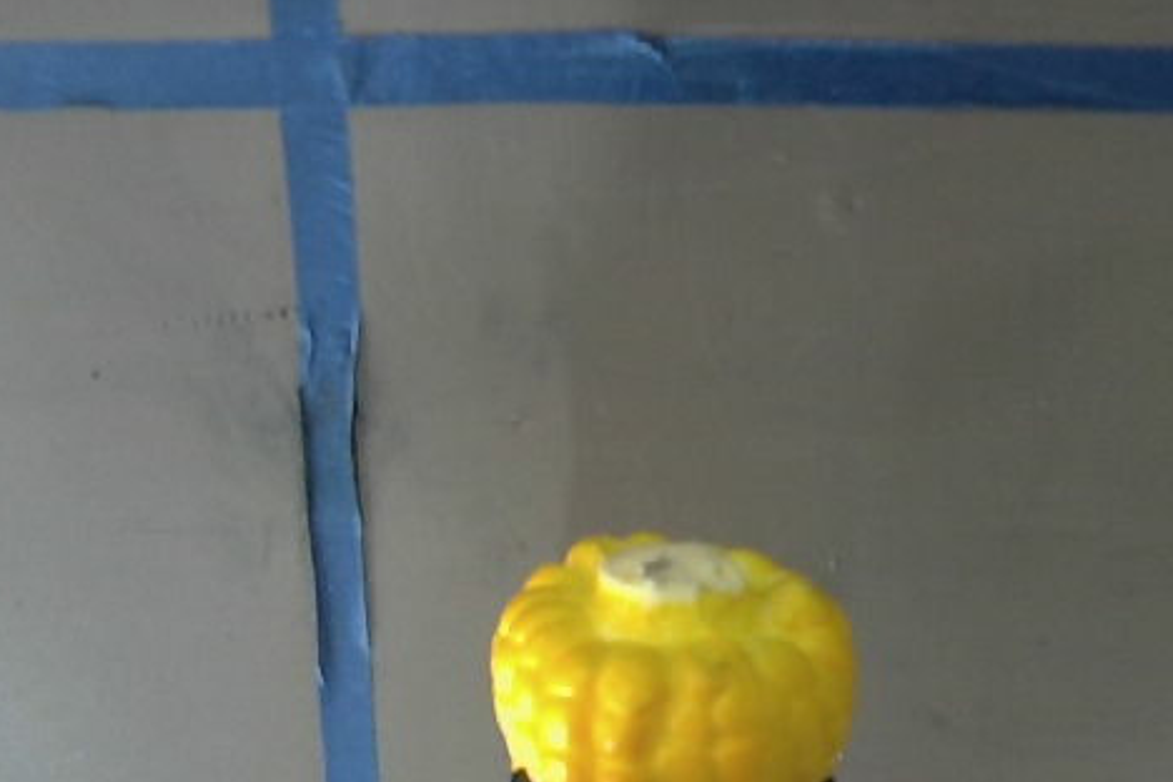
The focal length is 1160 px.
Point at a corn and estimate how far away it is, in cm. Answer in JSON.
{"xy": [675, 677], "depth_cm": 13.9}
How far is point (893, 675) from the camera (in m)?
0.222
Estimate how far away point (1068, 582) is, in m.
0.215
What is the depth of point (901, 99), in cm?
17.8
